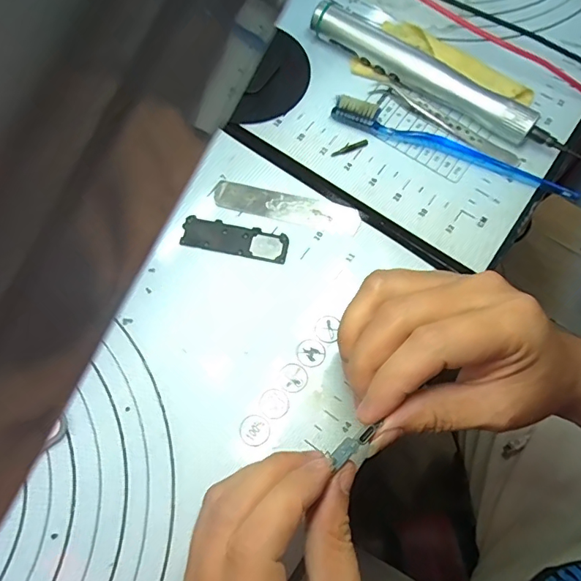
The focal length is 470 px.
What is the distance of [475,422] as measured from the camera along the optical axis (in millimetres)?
215

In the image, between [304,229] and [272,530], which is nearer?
[272,530]

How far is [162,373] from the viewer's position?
0.892 ft

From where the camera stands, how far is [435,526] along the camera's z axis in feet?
1.77

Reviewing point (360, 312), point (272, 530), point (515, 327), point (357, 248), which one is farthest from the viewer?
point (357, 248)

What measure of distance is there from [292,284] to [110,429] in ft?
0.44

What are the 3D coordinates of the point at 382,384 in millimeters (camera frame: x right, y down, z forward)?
(40, 41, 205)

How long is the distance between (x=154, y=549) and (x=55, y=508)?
0.06m

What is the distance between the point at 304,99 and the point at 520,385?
0.777 feet

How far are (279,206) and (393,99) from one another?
11.7 centimetres

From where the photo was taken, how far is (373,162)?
32.2cm

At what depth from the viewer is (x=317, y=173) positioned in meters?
0.32

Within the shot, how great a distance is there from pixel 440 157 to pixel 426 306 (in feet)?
0.49

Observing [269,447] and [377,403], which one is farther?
[269,447]

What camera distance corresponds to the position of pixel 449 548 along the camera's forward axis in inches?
20.79

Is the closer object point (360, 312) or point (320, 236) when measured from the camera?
point (360, 312)

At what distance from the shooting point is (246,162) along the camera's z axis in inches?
12.57

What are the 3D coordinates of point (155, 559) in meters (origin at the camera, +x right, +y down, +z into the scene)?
(-0.069, 0.137, 0.240)

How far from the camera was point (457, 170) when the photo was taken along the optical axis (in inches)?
12.60

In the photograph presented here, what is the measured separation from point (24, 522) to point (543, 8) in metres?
0.50

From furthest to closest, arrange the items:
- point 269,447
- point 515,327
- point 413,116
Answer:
point 413,116 > point 269,447 > point 515,327

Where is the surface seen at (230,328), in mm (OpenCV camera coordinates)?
(-36, 23, 281)

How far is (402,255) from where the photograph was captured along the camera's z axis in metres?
0.30
